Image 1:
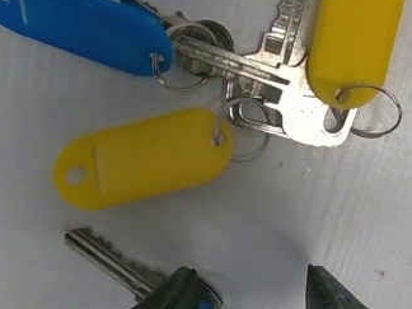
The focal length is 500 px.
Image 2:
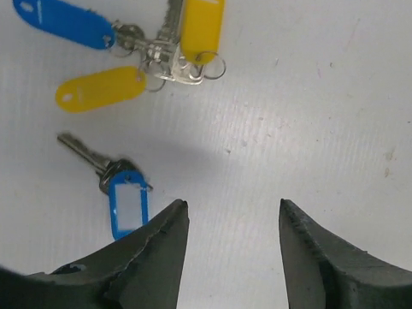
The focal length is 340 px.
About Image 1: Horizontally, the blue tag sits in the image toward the left.
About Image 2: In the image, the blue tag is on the left.
